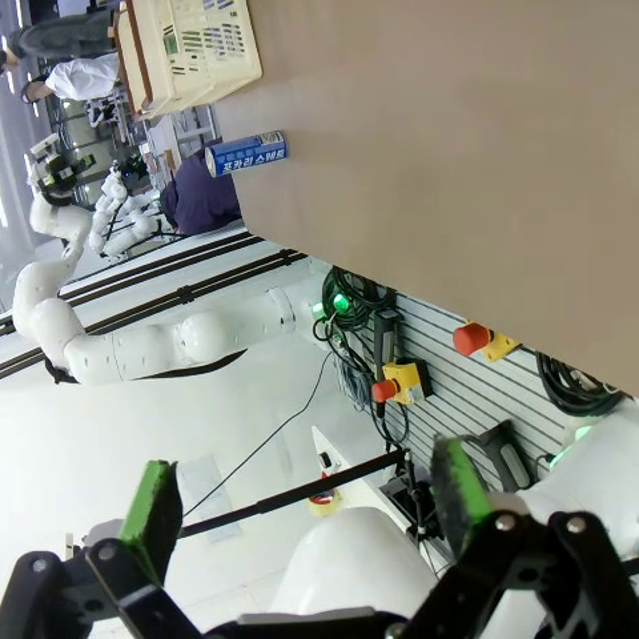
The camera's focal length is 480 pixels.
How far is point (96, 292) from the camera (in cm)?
157.1
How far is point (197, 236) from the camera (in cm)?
207.0
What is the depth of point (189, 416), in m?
1.76
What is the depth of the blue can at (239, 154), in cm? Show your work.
True size ~ 14.0 cm
Edges: (206, 163), (286, 142)
Apparent size = sqrt((286 - 206)**2 + (163 - 142)**2) = 83 px
Distance = focal length * true size / apparent size = 480 * 14.0 / 83 = 81.0 cm
